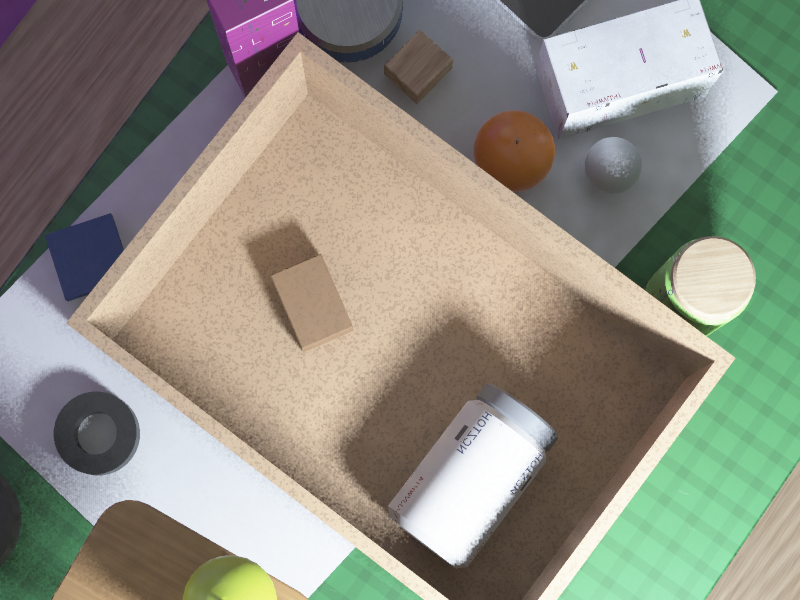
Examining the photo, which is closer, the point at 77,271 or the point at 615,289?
the point at 615,289

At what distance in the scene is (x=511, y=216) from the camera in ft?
4.099

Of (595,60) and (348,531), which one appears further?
(595,60)

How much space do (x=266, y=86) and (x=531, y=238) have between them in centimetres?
21.8

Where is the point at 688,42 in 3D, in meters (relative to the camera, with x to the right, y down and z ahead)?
(0.211, -0.188, 1.290)

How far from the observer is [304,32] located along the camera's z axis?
133.5 centimetres

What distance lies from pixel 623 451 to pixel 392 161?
0.281 meters

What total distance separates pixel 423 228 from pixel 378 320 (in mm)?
78

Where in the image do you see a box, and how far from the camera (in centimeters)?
[627,67], 128.7 centimeters

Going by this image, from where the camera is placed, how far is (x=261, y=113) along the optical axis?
1264mm

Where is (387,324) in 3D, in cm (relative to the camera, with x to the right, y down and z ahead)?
(-0.9, 1.8, 133.3)

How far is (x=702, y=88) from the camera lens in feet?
4.360

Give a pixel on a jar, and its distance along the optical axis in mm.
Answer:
[473,475], 1246 mm

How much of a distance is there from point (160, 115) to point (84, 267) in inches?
5.21

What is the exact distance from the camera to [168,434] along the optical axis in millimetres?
1323

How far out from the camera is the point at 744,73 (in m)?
1.366

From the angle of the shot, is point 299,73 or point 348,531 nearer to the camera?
point 348,531

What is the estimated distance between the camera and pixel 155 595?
117.3 centimetres

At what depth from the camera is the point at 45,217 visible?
6.591 feet
